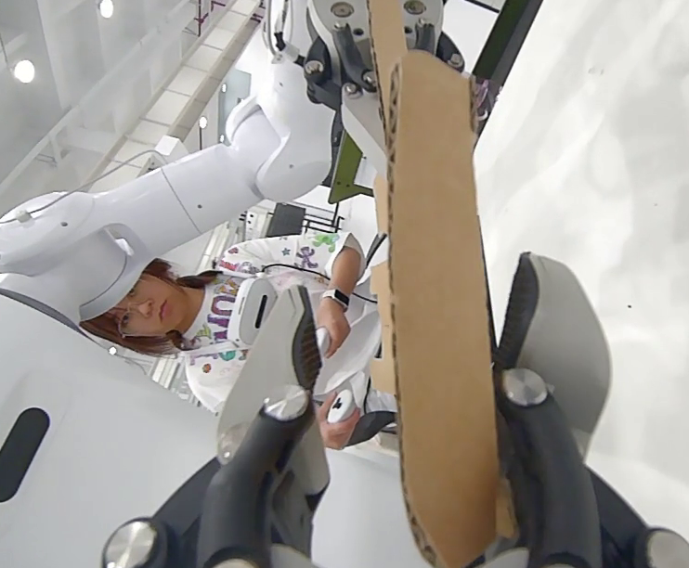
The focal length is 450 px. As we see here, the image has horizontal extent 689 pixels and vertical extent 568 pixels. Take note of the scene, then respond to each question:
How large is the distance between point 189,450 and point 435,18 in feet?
1.364

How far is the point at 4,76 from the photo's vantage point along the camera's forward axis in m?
4.630

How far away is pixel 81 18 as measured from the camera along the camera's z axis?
16.903 ft

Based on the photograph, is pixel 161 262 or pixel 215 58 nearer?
pixel 161 262

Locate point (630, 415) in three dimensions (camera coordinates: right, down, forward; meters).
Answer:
(0.181, 0.085, 0.254)

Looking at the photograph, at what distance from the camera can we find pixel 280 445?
8.2 cm

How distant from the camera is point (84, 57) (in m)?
5.403

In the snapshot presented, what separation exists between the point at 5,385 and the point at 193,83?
6.947m

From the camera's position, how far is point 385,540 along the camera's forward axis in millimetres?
445

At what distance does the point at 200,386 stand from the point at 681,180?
95.3cm

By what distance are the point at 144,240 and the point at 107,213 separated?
47 millimetres

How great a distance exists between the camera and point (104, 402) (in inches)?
16.06

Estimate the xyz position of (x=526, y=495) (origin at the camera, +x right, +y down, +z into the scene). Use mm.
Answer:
(29, 35, 68)

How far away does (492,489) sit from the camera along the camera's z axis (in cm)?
8.1

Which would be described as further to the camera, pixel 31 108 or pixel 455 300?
pixel 31 108

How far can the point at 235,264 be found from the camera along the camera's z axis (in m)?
1.067

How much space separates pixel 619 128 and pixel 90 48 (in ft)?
21.506

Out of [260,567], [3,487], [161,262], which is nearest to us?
[260,567]

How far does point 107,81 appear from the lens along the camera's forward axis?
580.6cm

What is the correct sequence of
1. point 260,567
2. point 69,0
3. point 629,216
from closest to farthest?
1. point 260,567
2. point 629,216
3. point 69,0

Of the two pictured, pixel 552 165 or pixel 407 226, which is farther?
pixel 552 165

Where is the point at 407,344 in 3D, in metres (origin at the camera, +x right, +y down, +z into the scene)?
(0.011, 0.011, 0.084)

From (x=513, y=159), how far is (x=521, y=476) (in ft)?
1.670
